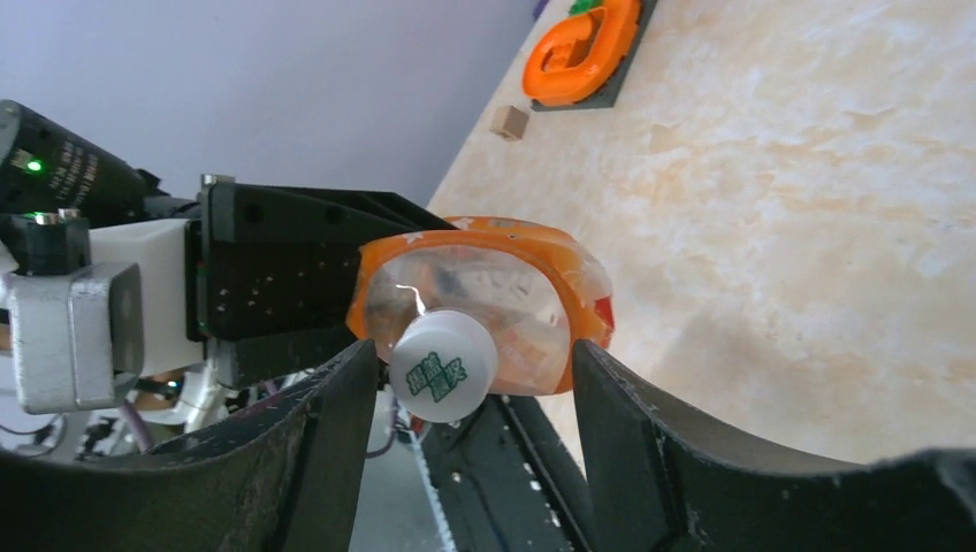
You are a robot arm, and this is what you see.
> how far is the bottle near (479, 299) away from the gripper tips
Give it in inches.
1.2
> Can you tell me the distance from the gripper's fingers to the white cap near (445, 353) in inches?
0.5
